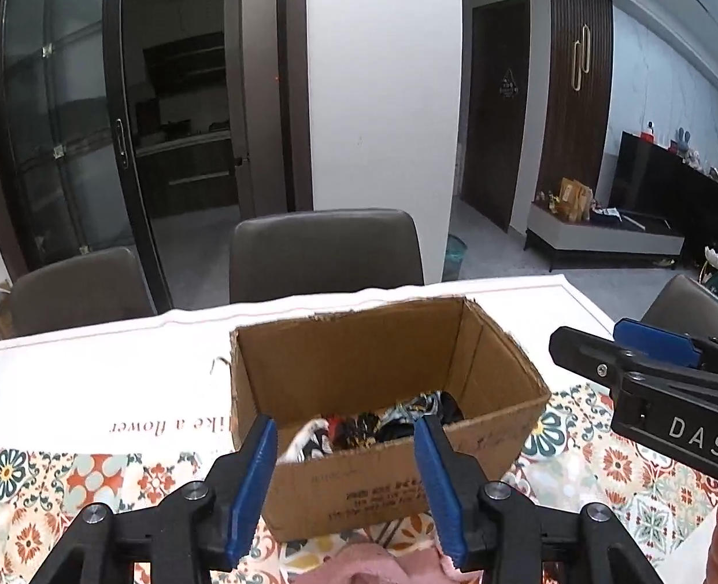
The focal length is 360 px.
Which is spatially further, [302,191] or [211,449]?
[302,191]

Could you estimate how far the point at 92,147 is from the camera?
109.0 cm

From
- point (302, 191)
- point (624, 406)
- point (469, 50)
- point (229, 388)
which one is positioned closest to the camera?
point (624, 406)

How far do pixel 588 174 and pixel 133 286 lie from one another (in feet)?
9.867

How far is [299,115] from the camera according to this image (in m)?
1.168

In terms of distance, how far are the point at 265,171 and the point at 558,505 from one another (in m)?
1.508

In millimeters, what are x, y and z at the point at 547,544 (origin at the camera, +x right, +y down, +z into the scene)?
(43, 54, 55)

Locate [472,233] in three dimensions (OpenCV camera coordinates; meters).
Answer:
(0.928, -0.492, 2.795)

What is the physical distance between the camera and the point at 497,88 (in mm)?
2635

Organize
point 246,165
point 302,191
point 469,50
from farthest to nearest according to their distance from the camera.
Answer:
point 469,50 → point 246,165 → point 302,191

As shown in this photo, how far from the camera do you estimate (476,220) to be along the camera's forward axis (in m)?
3.065

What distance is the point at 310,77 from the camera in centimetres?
109.9

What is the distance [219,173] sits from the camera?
2.945m

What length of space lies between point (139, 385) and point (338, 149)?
1099 mm

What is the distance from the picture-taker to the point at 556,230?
212.6 centimetres

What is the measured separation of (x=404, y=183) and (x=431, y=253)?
1.185 ft

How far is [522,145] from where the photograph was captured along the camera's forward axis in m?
2.428

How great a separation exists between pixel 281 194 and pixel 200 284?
0.923 meters

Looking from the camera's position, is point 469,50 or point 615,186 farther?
point 469,50

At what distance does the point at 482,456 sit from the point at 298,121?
1.241 m

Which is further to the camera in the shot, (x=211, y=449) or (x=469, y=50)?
(x=469, y=50)

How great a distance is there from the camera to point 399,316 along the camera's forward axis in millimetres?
335

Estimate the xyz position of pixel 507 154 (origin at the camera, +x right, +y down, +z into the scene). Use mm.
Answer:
(1250, -1192, 2678)
